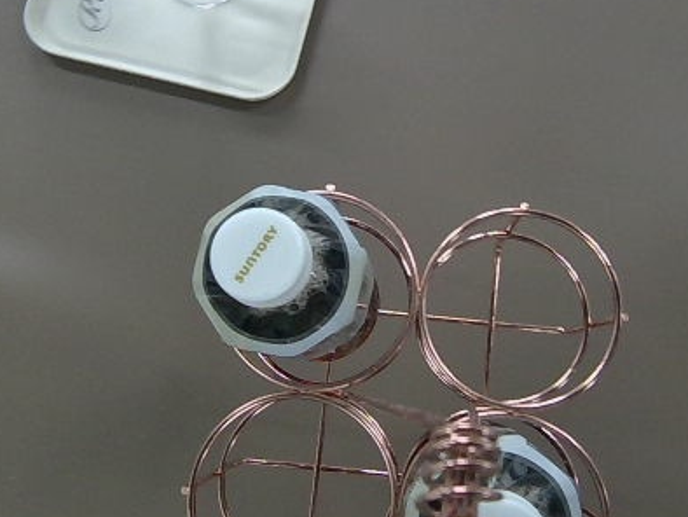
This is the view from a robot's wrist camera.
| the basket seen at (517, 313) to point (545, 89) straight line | 162 millimeters. |
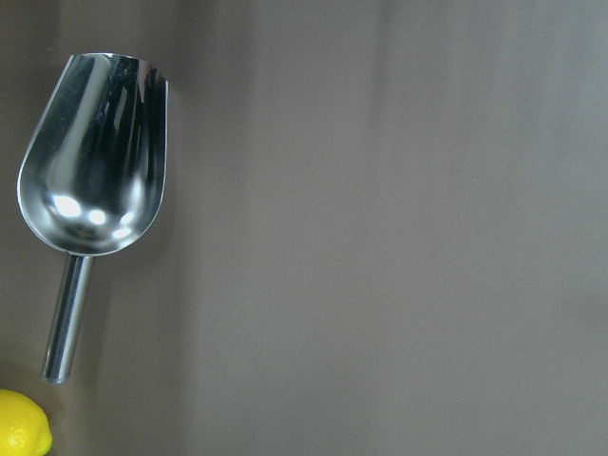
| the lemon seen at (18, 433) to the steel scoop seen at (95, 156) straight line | 218 millimeters. |
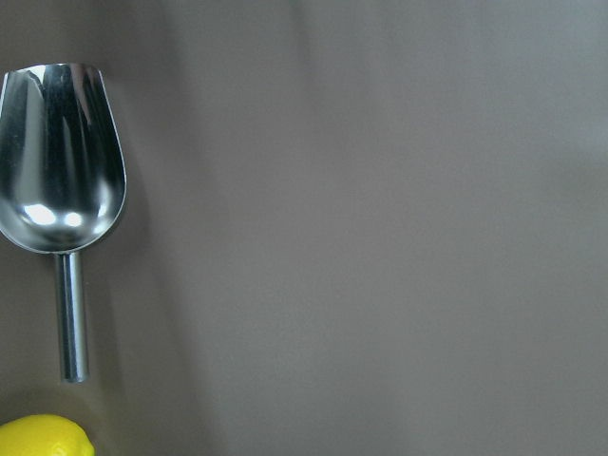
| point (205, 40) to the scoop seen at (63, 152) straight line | 140 millimeters. |
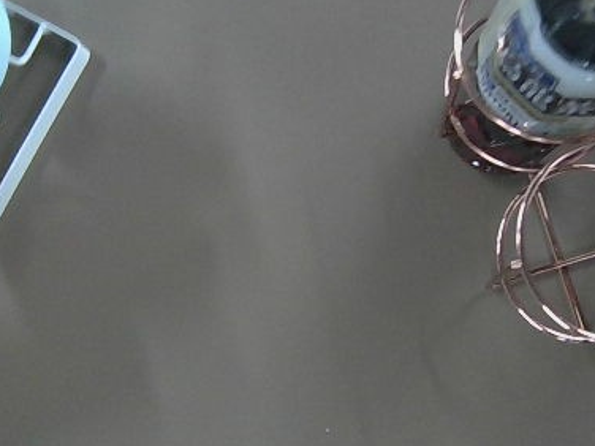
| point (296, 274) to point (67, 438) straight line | 206 millimeters. |
